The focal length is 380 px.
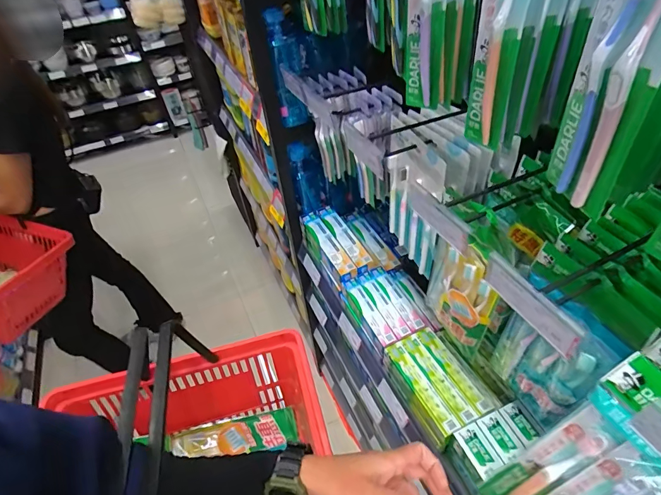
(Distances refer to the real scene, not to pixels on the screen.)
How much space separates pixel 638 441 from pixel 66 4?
9.532 feet

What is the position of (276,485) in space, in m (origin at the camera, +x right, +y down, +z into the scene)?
(-0.051, 0.224, 0.361)

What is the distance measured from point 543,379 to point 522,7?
1.457 ft

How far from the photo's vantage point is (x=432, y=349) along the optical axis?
74.1cm

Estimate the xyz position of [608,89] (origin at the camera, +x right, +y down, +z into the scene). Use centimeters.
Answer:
(18.5, -10.5, 25.6)

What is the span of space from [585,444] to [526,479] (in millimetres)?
94

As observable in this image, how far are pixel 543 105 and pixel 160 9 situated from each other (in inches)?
56.24

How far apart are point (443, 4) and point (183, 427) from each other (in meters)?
0.77

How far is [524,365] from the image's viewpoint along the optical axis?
0.54 meters

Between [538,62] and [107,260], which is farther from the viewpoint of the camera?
[107,260]

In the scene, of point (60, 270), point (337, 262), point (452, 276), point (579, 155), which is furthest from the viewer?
point (60, 270)

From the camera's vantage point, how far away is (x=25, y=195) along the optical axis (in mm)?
995

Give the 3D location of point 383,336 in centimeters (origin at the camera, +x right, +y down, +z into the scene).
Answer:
(10.6, 17.7, 76.0)

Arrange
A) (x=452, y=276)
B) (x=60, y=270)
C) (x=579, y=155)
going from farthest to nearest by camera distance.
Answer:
(x=60, y=270) → (x=452, y=276) → (x=579, y=155)

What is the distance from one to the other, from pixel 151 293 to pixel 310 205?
3.189 feet

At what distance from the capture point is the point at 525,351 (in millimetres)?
532

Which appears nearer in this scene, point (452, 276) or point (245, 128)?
point (452, 276)

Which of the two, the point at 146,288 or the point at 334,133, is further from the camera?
the point at 146,288

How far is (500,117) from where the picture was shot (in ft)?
1.25

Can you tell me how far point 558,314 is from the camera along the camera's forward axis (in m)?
0.32

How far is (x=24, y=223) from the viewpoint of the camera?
1046mm

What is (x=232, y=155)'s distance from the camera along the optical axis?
1751 mm

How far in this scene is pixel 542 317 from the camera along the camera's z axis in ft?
1.10
